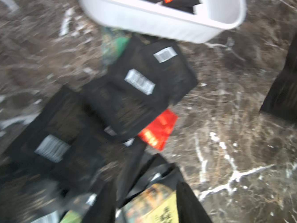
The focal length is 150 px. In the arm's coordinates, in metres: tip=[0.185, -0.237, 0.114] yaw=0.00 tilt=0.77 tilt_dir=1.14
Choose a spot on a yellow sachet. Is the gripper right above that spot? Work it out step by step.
Yellow sachet: at (162, 215)
Where the gripper would land: (122, 166)
Offset right in the image ≈ 0.048 m
Offset up in the image ≈ -0.053 m
Image right, in the arm's axes = (cos(yaw), sin(yaw)) = (cos(0.00), sin(0.00)) = (1.000, 0.000)
Image up, in the arm's axes = (-sin(yaw), cos(yaw)) = (0.000, 1.000)
Move = offset right × image right + offset up × image up = 0.048 × (1.000, 0.000) + (-0.053) × (0.000, 1.000) = (0.048, -0.053) m
Goal = tip + move = (0.185, -0.237) + (0.048, -0.053) = (0.233, -0.290) m
Distance to move = √(0.048² + (-0.053)²) = 0.072 m
Lined up (within 0.02 m)? 0.072 ≥ 0.02, so no
